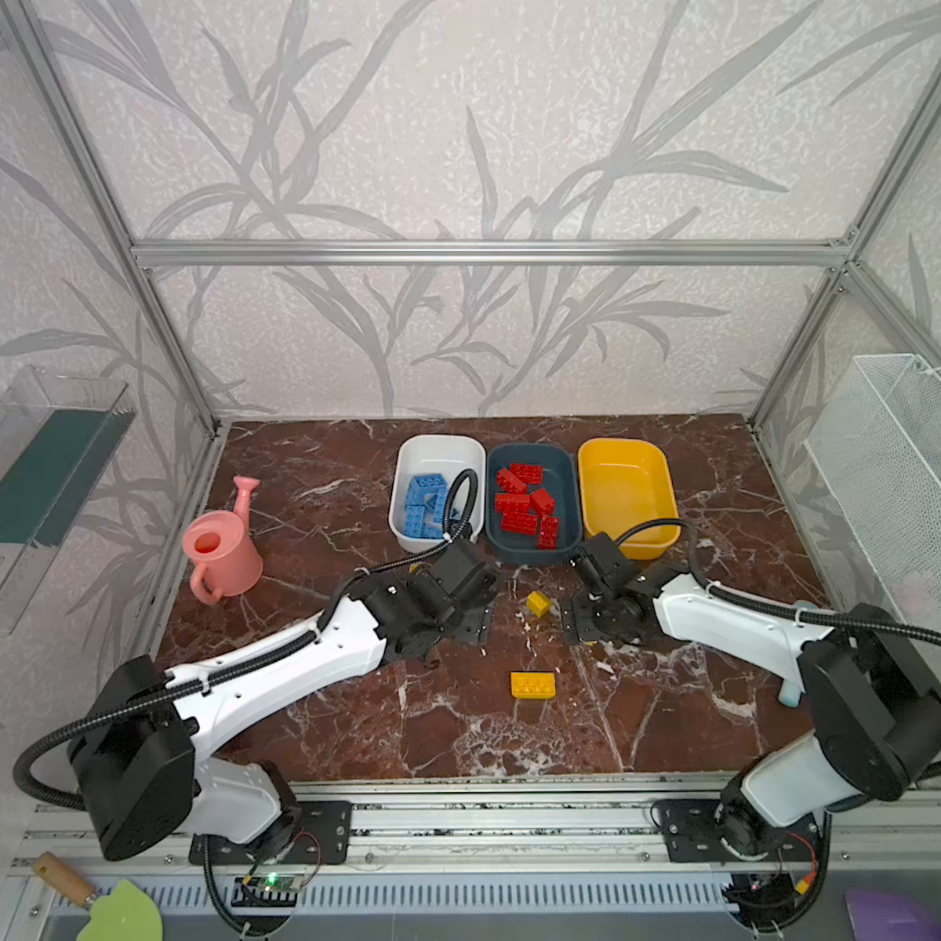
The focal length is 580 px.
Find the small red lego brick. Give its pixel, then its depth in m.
(542, 501), 1.061 m
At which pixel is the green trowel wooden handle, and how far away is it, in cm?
(69, 882), 70.2 cm
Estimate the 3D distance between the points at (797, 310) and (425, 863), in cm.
109.7
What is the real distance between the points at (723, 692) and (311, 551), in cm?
70.8
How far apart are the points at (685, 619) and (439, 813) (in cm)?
43.8
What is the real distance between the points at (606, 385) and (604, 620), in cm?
59.7
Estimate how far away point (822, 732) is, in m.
0.477
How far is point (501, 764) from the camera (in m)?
0.807
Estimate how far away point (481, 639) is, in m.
0.716
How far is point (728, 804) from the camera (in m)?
0.682
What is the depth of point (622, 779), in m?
0.821
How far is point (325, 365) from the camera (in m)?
1.165
